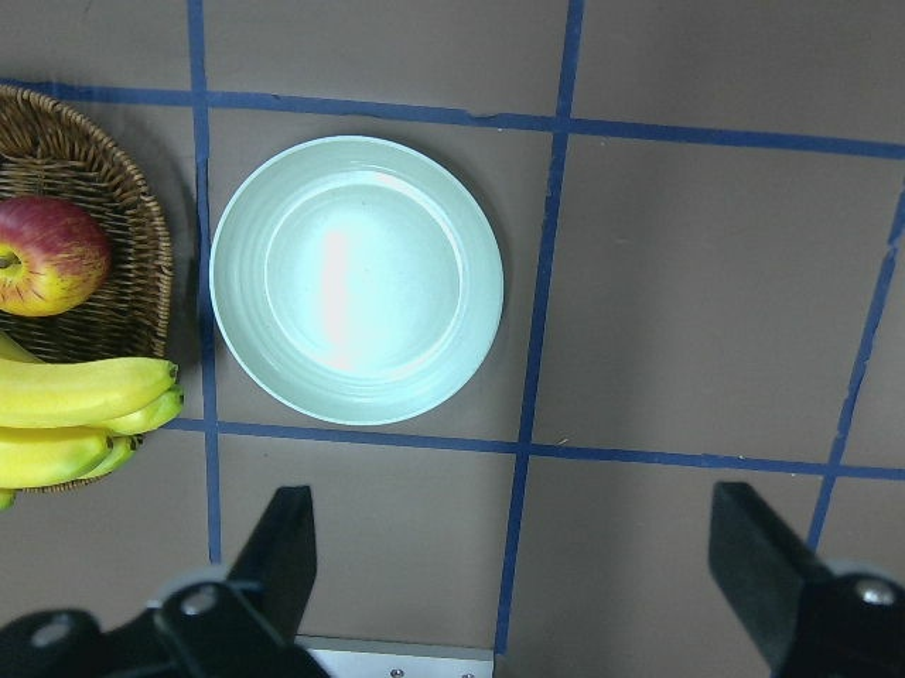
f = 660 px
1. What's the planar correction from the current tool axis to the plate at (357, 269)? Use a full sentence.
For the TCP to aim directly at the plate at (357, 269), the required in-plane correction is 0.093 m left and 0.023 m up.
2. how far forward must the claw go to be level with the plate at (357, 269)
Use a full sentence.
The fingertips would come level with the plate at (357, 269) after a forward move of 0.308 m.
